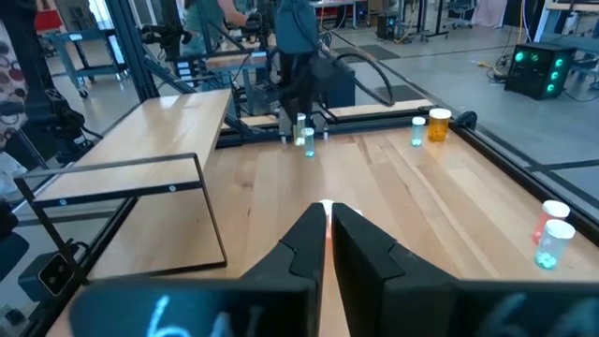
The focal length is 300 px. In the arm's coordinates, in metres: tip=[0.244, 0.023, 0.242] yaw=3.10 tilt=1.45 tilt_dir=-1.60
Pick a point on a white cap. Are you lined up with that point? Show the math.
White cap: pixel (560, 229)
Going straight down, the gripper lands: below the picture
Error right in the picture ≈ 0.284 m
Error up in the picture ≈ 0.197 m
Picture right, in the arm's axes = (cos(yaw), sin(yaw)) = (cos(3.10), sin(3.10)) = (-0.999, 0.042)
Picture up, in the arm's axes = (-sin(yaw), cos(yaw)) = (-0.042, -0.999)
Move = error right · picture right + error up · picture up = 0.284 · (-0.999, 0.042) + 0.197 · (-0.042, -0.999) = (-0.292, -0.185) m
New position = tip + move = (0.244, 0.023) + (-0.292, -0.185) = (-0.048, -0.162) m
Distance to move = √((-0.292)² + (-0.185)²) = 0.346 m
Lined up (within 0.02 m)? 0.346 ≥ 0.02, so no
